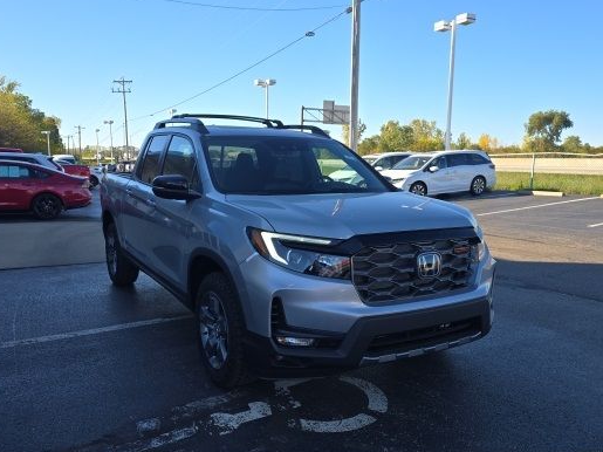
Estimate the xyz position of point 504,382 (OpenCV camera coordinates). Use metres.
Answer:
(1.52, 1.18, 4.17)

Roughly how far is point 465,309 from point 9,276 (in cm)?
667

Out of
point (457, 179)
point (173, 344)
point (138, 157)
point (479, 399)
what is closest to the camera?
point (479, 399)

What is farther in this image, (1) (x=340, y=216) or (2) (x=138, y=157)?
(2) (x=138, y=157)

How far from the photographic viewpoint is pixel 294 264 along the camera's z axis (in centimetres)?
331

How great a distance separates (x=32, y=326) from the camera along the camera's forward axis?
5449 millimetres

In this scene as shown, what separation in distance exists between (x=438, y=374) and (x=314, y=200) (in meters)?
1.68

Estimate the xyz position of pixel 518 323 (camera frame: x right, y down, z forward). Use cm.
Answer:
(218, 99, 562)

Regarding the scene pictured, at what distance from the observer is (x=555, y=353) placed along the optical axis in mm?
4799

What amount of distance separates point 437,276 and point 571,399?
1402 millimetres

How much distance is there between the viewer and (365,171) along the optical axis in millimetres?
5096

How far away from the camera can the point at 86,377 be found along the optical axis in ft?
13.8

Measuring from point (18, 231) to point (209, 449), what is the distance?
35.0 ft

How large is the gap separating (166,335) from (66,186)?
11.1 meters

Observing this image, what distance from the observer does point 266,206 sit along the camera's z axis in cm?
375

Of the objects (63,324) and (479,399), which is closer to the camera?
(479,399)

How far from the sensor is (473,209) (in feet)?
55.6

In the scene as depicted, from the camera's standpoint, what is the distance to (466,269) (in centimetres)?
376

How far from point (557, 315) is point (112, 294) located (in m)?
5.12

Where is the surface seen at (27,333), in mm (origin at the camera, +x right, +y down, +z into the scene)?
(-2642, 1032, 5227)

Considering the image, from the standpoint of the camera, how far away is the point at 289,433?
338 cm

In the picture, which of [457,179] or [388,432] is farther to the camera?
[457,179]

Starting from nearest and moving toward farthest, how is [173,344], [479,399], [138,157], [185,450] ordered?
[185,450]
[479,399]
[173,344]
[138,157]
